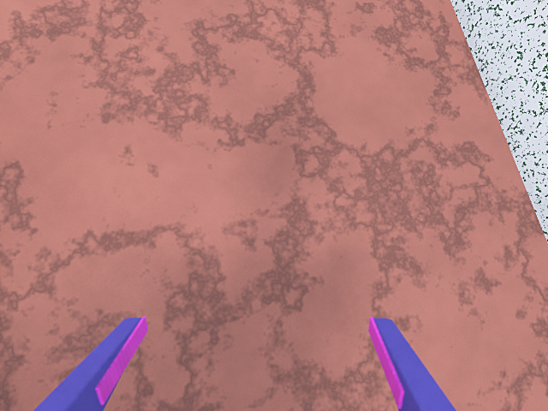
From the viewpoint of this shot, is the point at 176,122 under 40 cm away?
yes
Work out how far the point at 71,176 is from the camera's viewpoint. Round it.
Roughly 18 cm from the viewpoint.
Kindly provide the distance between the point at 157,326 and the point at 533,341. Round it.
approx 26 cm
What's the range from the camera to the point at 222,146? Round it.
About 20 cm from the camera.
I'd like to know which is nearer the camera: the point at 157,326 or the point at 242,72.
The point at 157,326 is closer.
Need depth of the point at 533,341 from the camera. Round it.
It's roughly 20 cm from the lens.
Can you measure the point at 454,402 to the point at 71,176? Round it.
Roughly 29 cm.
How far is the point at 454,402 from me, looking through this camera? Round it.
Roughly 18 cm from the viewpoint.
